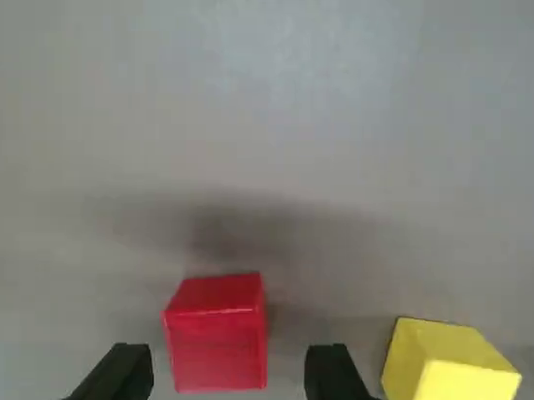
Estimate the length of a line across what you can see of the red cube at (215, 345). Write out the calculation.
Actual size ≈ 6.4 cm
Edges: (211, 277), (219, 390)
Size in the image = √((219 - 211)² + (390 - 277)²) = 113 px
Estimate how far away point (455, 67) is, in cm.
19.7
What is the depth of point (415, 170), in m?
0.212
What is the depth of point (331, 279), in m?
0.231
